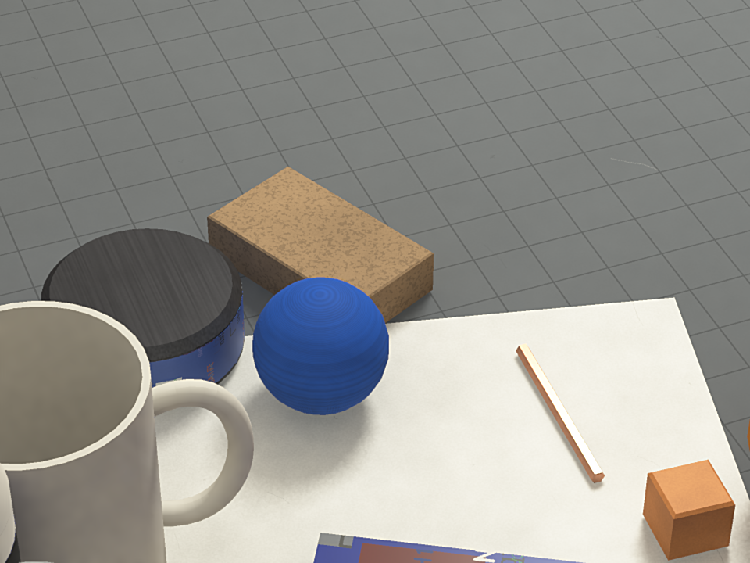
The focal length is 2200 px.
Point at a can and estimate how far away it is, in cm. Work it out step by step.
Position in the image: (160, 299)
Opposite edges: (88, 242), (238, 360)
Size in pixels = sqrt((238 - 88)^2 + (360 - 242)^2) = 191 px
Real size ≈ 8.4 cm
Distance from the camera = focal length * real size / size in pixels = 2200 * 8.4 / 191 = 96.8 cm
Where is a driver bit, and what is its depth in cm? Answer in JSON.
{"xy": [560, 414], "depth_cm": 91.2}
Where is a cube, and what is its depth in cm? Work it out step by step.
Position in the image: (688, 509)
Opposite edges: (679, 466), (699, 552)
Size in pixels = sqrt((699 - 679)^2 + (552 - 466)^2) = 88 px
Real size ≈ 3.4 cm
Distance from the camera = focal length * real size / size in pixels = 2200 * 3.4 / 88 = 85.0 cm
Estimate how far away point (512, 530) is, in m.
0.869
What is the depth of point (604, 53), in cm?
112.2
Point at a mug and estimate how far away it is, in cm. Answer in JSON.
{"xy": [74, 407], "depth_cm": 84.5}
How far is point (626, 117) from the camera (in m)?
1.080
